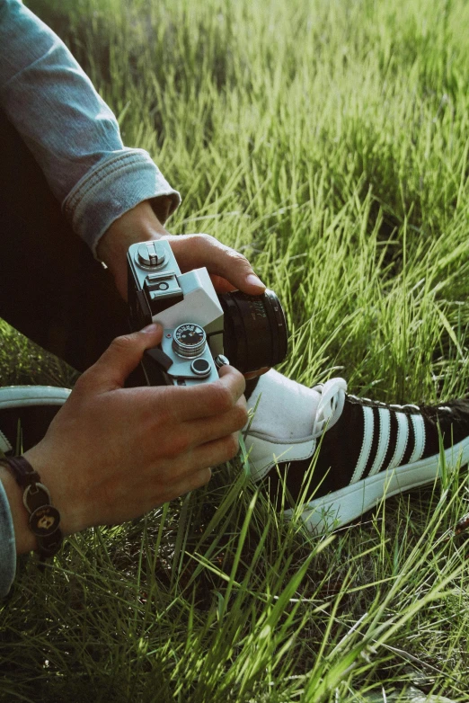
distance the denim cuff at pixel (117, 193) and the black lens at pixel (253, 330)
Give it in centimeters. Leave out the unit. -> 17.6
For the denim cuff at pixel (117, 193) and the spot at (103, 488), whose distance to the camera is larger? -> denim cuff at pixel (117, 193)
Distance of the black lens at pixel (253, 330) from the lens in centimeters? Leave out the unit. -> 81.6
